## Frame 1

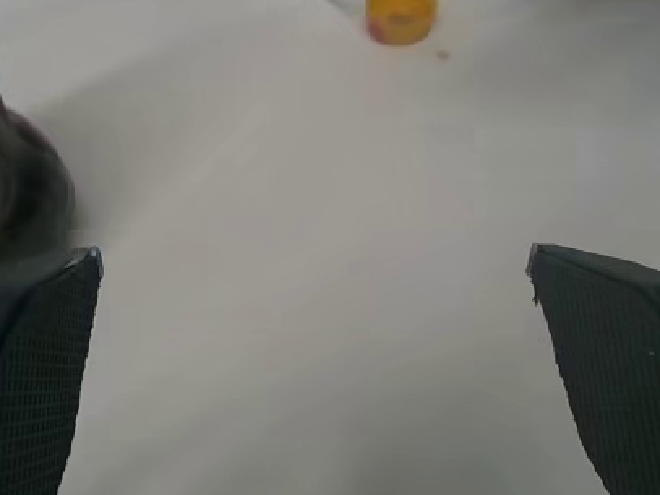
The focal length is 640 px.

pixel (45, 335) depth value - 75mm
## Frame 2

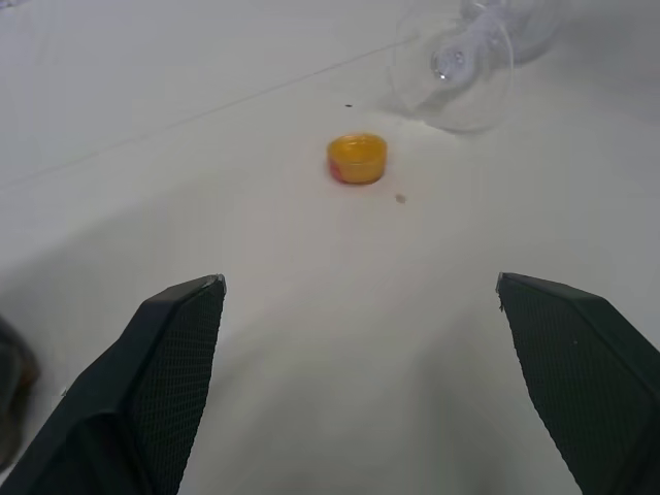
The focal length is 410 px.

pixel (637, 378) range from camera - 59mm
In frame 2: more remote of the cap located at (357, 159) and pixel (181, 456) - the cap located at (357, 159)
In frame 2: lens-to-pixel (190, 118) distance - 235mm
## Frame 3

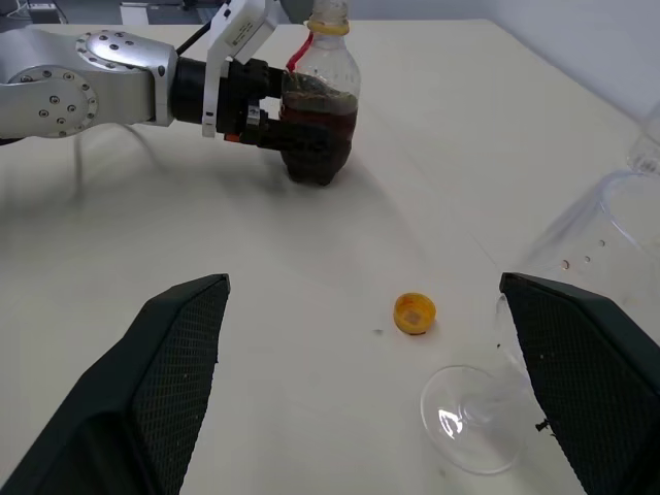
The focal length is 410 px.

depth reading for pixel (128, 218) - 327mm
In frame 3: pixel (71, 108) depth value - 281mm
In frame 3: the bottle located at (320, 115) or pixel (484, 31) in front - the bottle located at (320, 115)
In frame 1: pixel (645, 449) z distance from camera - 79mm
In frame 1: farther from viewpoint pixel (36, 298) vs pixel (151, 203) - pixel (151, 203)
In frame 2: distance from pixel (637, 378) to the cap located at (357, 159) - 160mm
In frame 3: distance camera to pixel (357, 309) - 300mm
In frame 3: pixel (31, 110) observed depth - 267mm
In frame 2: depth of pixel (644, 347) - 64mm
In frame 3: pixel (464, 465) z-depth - 235mm
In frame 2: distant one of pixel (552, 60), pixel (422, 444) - pixel (552, 60)
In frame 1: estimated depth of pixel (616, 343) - 85mm
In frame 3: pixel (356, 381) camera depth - 262mm
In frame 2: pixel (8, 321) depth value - 148mm
